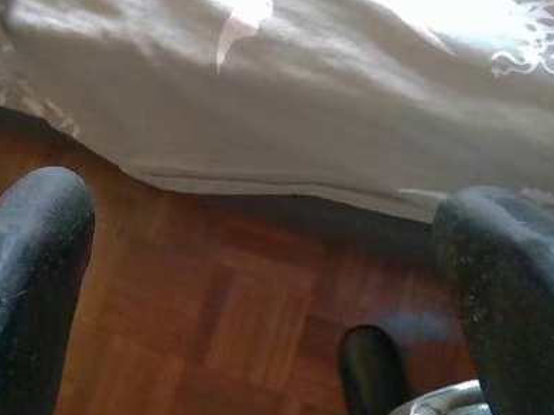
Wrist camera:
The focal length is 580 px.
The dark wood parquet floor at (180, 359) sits 70.9 cm from the camera.
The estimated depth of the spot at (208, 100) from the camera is 32.9 cm.
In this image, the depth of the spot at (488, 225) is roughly 8.9 cm.
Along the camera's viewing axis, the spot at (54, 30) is 32.3 cm out.
